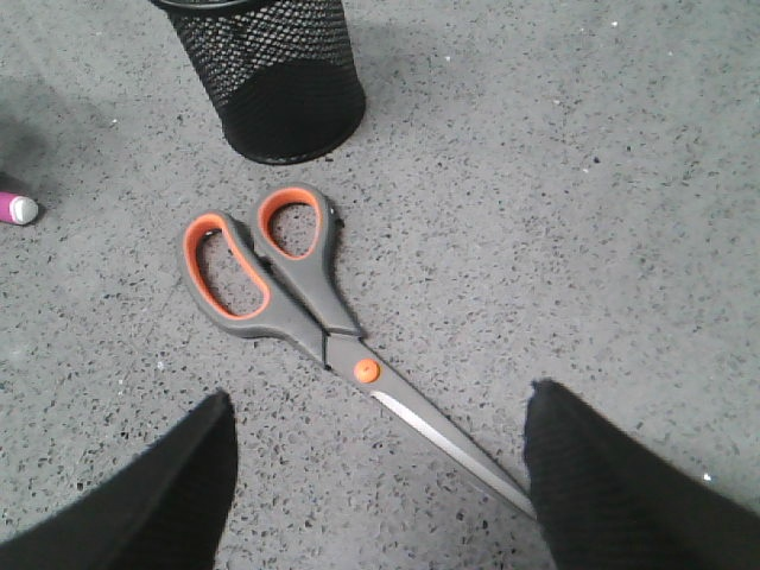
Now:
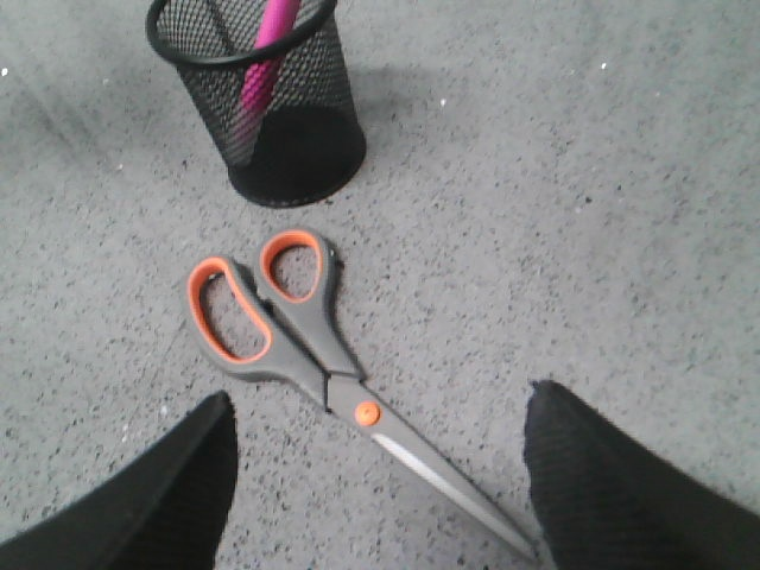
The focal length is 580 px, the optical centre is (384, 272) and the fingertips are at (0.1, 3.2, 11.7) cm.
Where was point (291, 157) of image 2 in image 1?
[289, 112]
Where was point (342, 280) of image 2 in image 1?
[342, 239]
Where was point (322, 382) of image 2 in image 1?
[321, 340]
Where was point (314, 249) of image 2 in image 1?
[313, 207]
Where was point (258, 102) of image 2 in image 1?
[254, 53]
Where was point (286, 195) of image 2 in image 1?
[284, 152]
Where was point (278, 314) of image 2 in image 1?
[276, 271]
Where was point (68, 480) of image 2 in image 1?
[63, 432]
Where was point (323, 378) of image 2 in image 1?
[322, 336]
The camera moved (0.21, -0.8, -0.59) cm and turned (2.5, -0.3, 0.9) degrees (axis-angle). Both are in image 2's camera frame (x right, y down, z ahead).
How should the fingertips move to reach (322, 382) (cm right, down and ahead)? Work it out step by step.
In image 1: (321, 340)
Lens distortion: small, but the shift is too small to rely on once the turn is undone
Depth ≈ 25.1 cm
Right of the camera = (x - centre x) * depth / focal length = (322 - 384) * 25.1 / 580 = -2.7 cm
Down from the camera = (y - centre y) * depth / focal length = (382 - 272) * 25.1 / 580 = 4.8 cm
Offset = (right, down, depth) - fingertips = (-2.7, 4.8, 25.1) - (0.1, 3.2, 11.7) = (-2.8, 1.6, 13.4) cm
Between the fingers? no
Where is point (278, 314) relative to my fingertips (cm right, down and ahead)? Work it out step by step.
In image 1: (276, 271)
Lens distortion: small
With the camera's turn undone = (276, 271) rotated by (-2.5, 0.3, -0.9) degrees = (279, 298)
Disparity in y = 298 - 314 = -16 px
Pixels from centre = 298 - 272 = 26 px
Depth = (focal length * move down - pixels from centre * move ahead) / disparity = (580 * (-0.8) - 26 * (-0.59)) / (-16) = (-464 - (-15.34)) / (-16) = -448.66 / (-16) = 28.0 cm
Right of the camera = (x - centre x) * depth / focal length = (278 - 384) * 28.0 / 580 = -5.1 cm
Down from the camera = (y - centre y) * depth / focal length = (314 - 272) * 28.0 / 580 = 2.0 cm
Offset = (right, down, depth) - fingertips = (-5.1, 2.0, 28.0) - (0.1, 3.2, 11.7) = (-5.2, -1.2, 16.3) cm
Between the fingers? no
